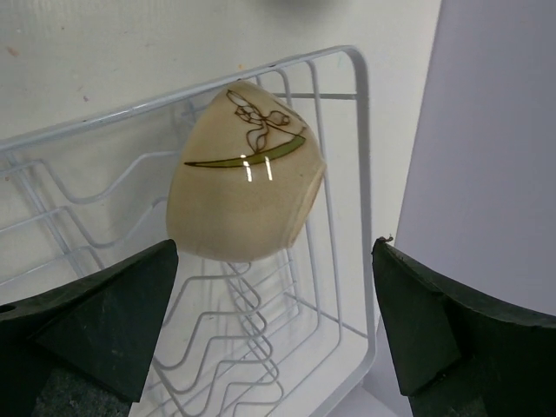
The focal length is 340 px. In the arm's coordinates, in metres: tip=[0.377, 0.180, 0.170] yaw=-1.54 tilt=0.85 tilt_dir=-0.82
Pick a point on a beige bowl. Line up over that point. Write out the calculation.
Beige bowl: at (246, 182)
Where the gripper would land: (222, 220)
Offset right in the image ~ 0.011 m
Offset up in the image ~ 0.020 m
Image right, in the arm's axes = (cos(yaw), sin(yaw)) = (cos(-1.54), sin(-1.54)) = (0.031, -1.000)
Image up, in the arm's axes = (-sin(yaw), cos(yaw)) = (1.000, 0.031)
Move = offset right * image right + offset up * image up = 0.011 * (0.031, -1.000) + 0.020 * (1.000, 0.031) = (0.020, -0.010) m
New position = tip + move = (0.377, 0.180) + (0.020, -0.010) = (0.397, 0.170) m
Distance to move = sqrt(0.020**2 + (-0.010)**2) = 0.022 m
Lined up to begin with (within 0.02 m)? 0.022 >= 0.02, so no
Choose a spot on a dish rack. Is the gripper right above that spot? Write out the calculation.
Dish rack: at (269, 336)
Where the gripper would land: (222, 220)
Offset right in the image ~ 0.115 m
Offset up in the image ~ -0.219 m
Image right, in the arm's axes = (cos(yaw), sin(yaw)) = (cos(-1.54), sin(-1.54)) = (0.031, -1.000)
Image up, in the arm's axes = (-sin(yaw), cos(yaw)) = (1.000, 0.031)
Move = offset right * image right + offset up * image up = 0.115 * (0.031, -1.000) + (-0.219) * (1.000, 0.031) = (-0.215, -0.122) m
New position = tip + move = (0.377, 0.180) + (-0.215, -0.122) = (0.162, 0.058) m
Distance to move = sqrt((-0.215)**2 + (-0.122)**2) = 0.247 m
Lined up (within 0.02 m)? 0.247 >= 0.02, so no
